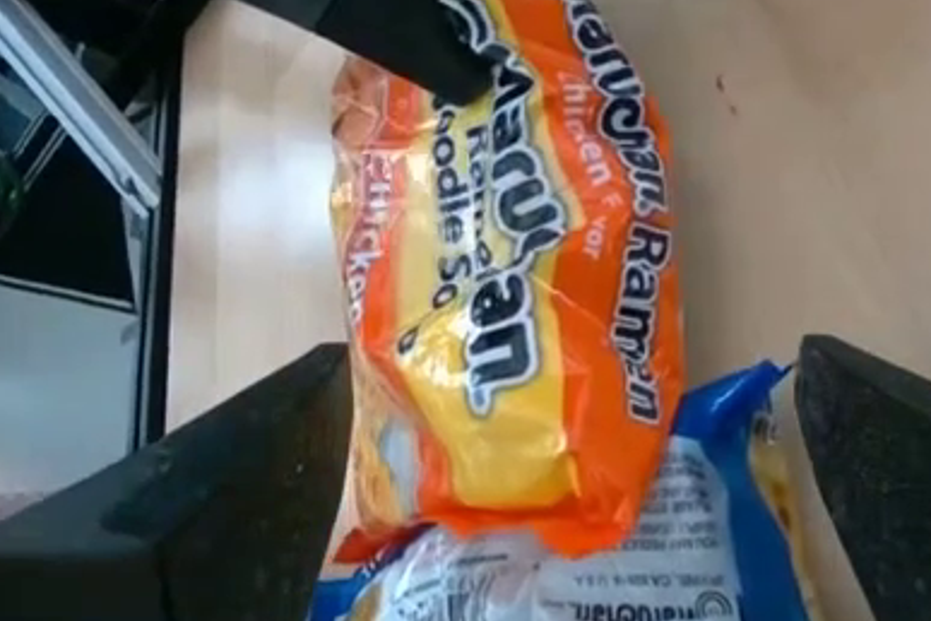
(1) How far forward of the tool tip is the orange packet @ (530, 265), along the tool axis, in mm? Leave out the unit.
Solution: 29
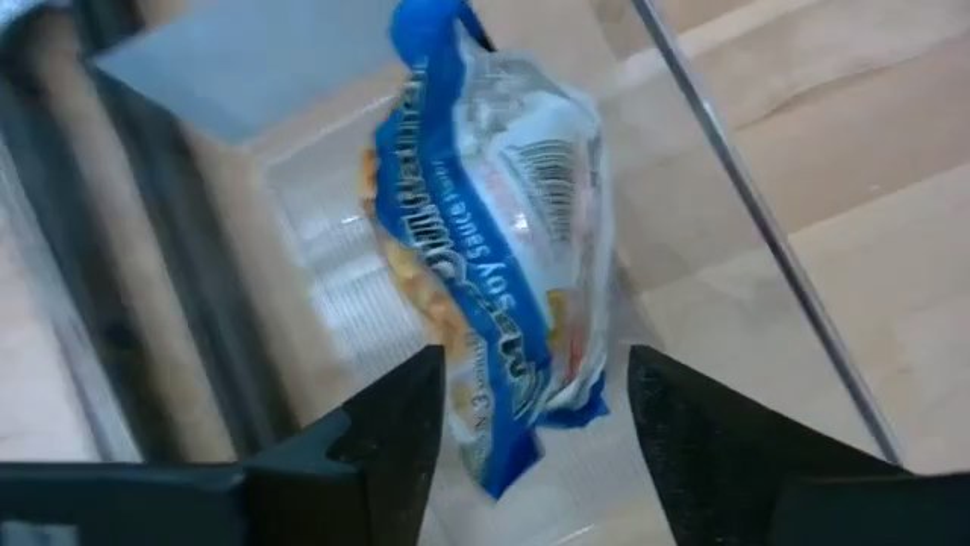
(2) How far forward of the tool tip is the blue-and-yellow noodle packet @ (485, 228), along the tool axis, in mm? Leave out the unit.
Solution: 8
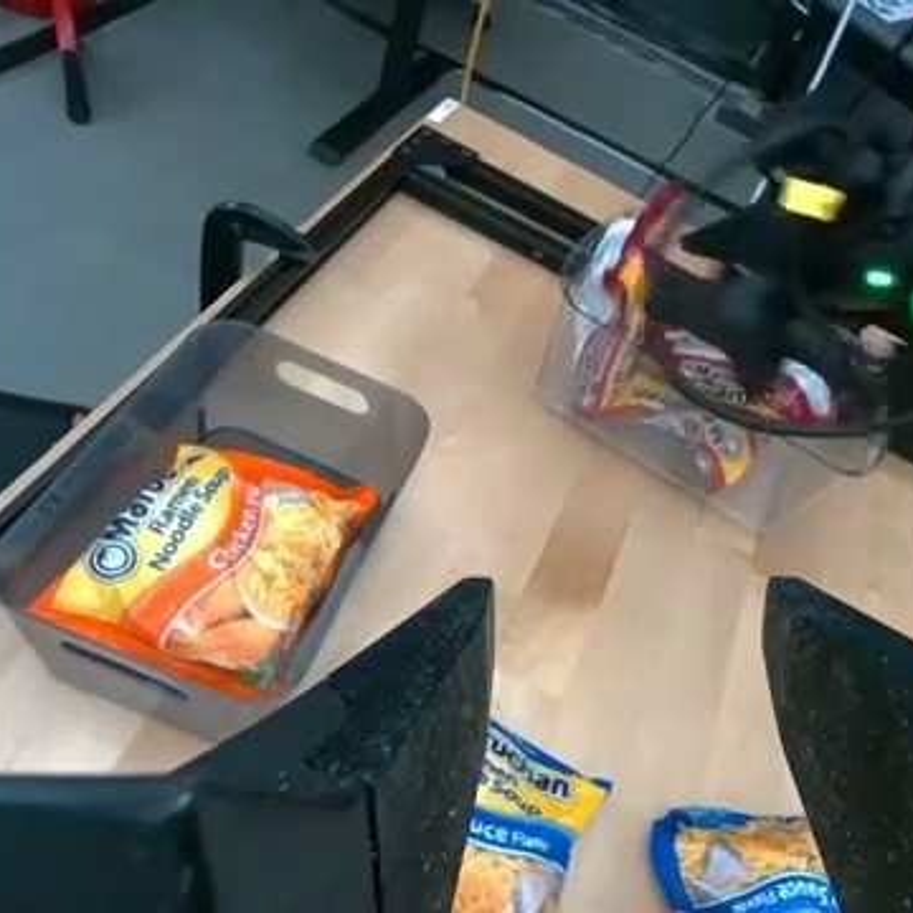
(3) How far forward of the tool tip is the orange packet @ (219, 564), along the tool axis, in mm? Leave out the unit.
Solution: 267
